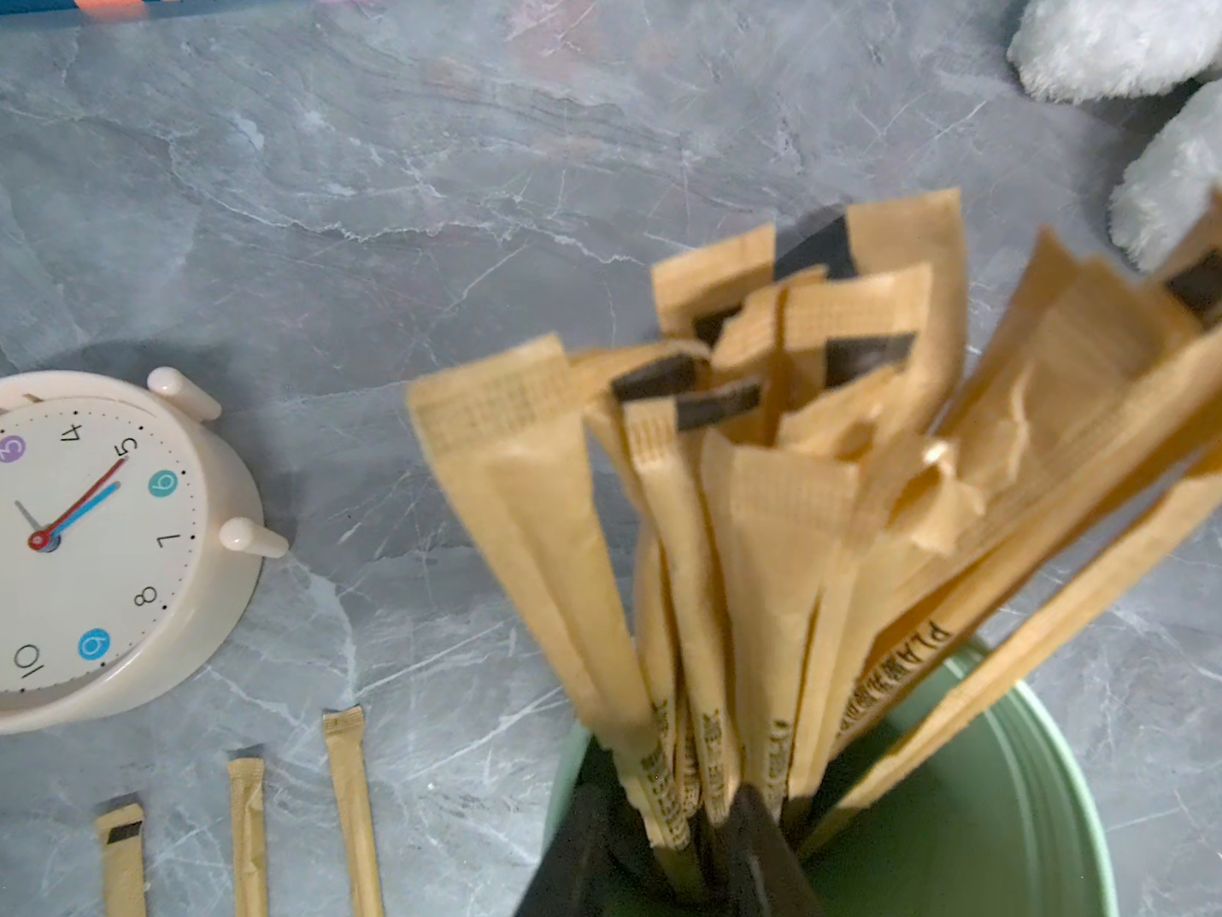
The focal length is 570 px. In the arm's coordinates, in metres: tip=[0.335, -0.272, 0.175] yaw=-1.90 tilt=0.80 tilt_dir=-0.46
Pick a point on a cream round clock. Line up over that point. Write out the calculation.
Cream round clock: at (79, 544)
Spot straight below the gripper: (630, 739)
Error right in the picture ≈ -0.211 m
Error up in the picture ≈ 0.070 m
Picture right, in the arm's axes = (cos(yaw), sin(yaw)) = (cos(-1.90), sin(-1.90)) = (-0.323, -0.946)
Picture up, in the arm's axes = (-sin(yaw), cos(yaw)) = (0.946, -0.323)
Move = error right × picture right + error up × picture up = -0.211 × (-0.323, -0.946) + 0.070 × (0.946, -0.323) = (0.134, 0.177) m
New position = tip + move = (0.335, -0.272) + (0.134, 0.177) = (0.469, -0.095) m
Length of the move = √(0.134² + 0.177²) = 0.222 m
Lined up before moving (within 0.02 m)? 0.222 ≥ 0.02, so no
